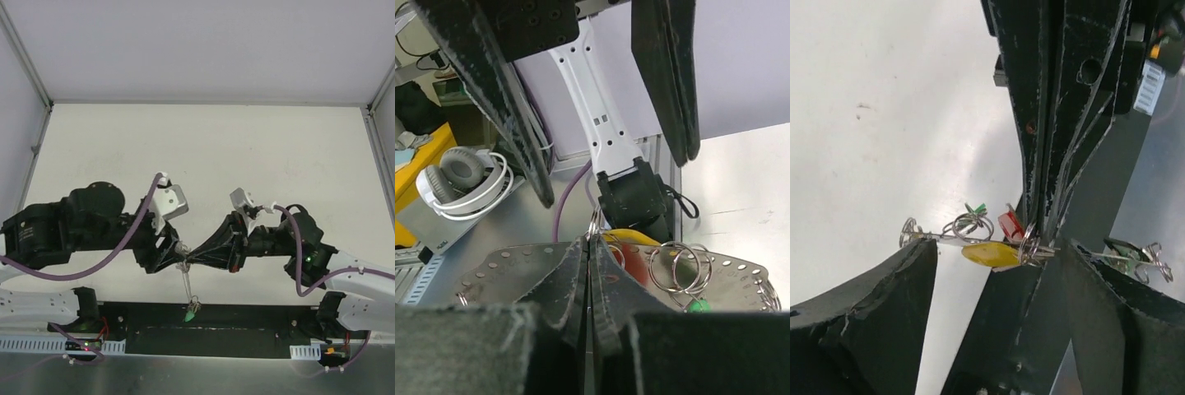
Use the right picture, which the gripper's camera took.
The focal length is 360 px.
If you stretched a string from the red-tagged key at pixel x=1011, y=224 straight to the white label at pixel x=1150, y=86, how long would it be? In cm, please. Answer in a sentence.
The straight-line distance between the red-tagged key at pixel x=1011, y=224 and the white label at pixel x=1150, y=86 is 42.6 centimeters.
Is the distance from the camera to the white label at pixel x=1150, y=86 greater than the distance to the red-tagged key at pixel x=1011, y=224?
Yes.
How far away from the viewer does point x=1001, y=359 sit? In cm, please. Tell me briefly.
The depth of point x=1001, y=359 is 43.9 centimeters.
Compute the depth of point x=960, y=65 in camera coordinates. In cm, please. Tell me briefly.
Point x=960, y=65 is at a depth of 48.4 centimeters.
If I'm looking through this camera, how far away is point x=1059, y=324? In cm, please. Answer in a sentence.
From the viewpoint of this photo, point x=1059, y=324 is 44.9 centimeters away.
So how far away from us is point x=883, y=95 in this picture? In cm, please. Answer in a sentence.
From where the picture was taken, point x=883, y=95 is about 47.1 centimeters away.
